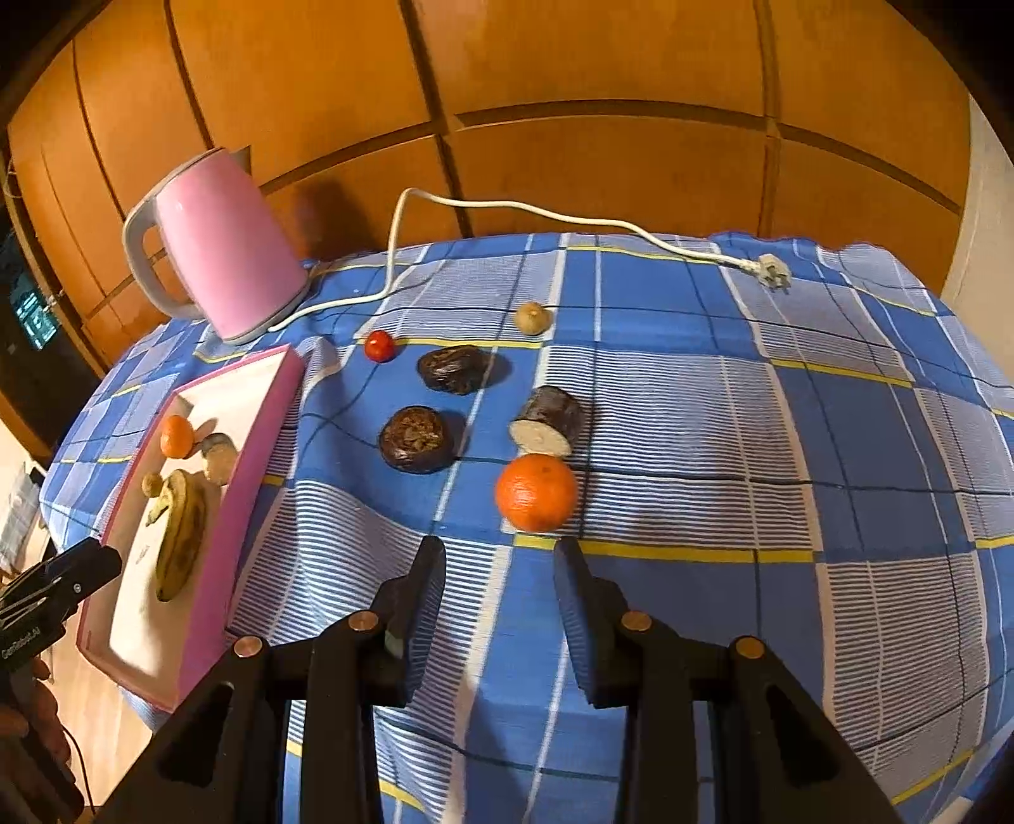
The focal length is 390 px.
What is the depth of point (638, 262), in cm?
33.9
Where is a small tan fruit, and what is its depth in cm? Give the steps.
Position in the image: (531, 317)
Edges: (513, 318), (552, 318)
Span in pixels = 552 - 513 = 39 px
Physical span ~ 3.0 cm
Distance from the camera = focal length * physical span / span in pixels = 390 * 3.0 / 39 = 30.0 cm
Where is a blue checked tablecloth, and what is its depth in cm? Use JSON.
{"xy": [793, 444], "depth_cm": 19.2}
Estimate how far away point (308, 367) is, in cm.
29.7
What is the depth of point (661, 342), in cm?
26.6
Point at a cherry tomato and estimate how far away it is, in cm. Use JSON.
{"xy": [379, 346], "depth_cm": 29.2}
